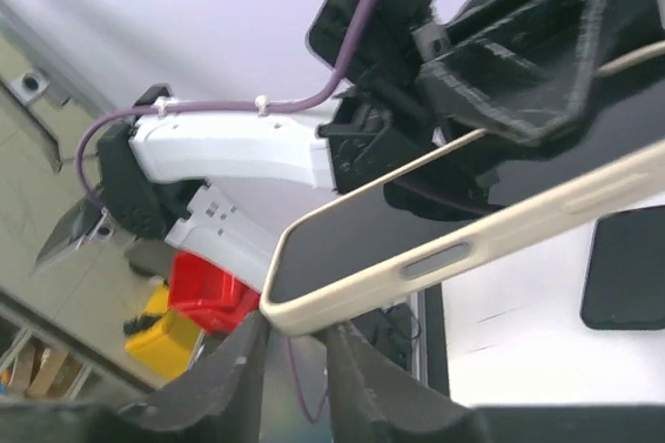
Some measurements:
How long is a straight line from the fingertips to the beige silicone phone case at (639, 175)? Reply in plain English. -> The beige silicone phone case at (639, 175) lies roughly 9.9 centimetres from the fingertips.
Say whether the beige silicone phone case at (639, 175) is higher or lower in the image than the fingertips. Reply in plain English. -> The beige silicone phone case at (639, 175) is higher in the image.
